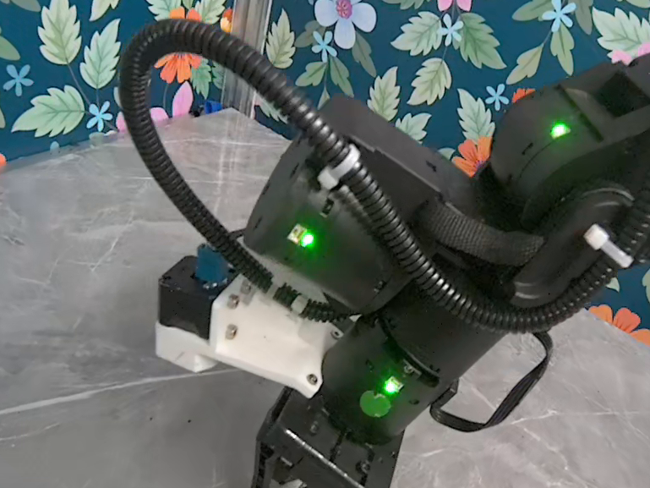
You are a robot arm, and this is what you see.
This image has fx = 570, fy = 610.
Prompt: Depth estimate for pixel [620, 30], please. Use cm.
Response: Approximately 60.3 cm

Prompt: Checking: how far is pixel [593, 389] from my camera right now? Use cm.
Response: Approximately 53.9 cm

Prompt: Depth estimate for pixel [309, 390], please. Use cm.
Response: Approximately 28.4 cm

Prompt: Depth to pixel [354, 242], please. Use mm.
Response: Approximately 229 mm

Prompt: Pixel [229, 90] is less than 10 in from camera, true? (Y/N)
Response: N

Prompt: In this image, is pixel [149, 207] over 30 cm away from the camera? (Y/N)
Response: Y

